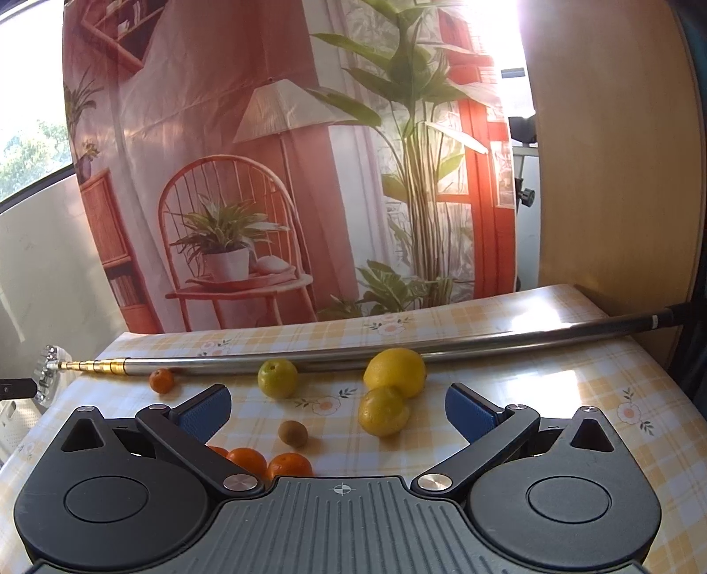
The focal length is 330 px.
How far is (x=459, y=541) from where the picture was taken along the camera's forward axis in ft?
0.134

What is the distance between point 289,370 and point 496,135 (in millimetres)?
617

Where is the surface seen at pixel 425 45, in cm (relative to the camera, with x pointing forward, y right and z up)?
(50.0, 17.9, 54.1)

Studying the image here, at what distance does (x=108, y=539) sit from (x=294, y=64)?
0.775m

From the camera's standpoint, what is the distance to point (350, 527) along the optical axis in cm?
4.6

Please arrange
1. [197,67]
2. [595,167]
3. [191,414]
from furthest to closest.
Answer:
[197,67]
[595,167]
[191,414]

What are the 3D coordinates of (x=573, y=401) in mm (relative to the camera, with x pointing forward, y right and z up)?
(263, 238, -94)

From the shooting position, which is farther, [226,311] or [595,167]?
[226,311]

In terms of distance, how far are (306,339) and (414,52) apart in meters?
0.607

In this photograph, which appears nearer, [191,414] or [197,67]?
[191,414]

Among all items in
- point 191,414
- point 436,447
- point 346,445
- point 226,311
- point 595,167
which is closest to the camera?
point 191,414

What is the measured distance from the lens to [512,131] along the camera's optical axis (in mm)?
711

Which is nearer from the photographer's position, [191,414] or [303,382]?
[191,414]

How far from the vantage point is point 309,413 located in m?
0.342

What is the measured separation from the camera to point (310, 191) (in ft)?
2.331

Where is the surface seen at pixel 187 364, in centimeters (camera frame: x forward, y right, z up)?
(43.2, -21.6, -7.9)

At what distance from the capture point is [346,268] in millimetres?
792

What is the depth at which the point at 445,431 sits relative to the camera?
11.12 inches

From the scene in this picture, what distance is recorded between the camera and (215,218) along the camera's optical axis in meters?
0.774

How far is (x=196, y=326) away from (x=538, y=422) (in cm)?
100.8

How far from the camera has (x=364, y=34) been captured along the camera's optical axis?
51.2 cm

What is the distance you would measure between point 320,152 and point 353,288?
0.334 m

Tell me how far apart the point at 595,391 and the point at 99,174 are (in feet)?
3.994
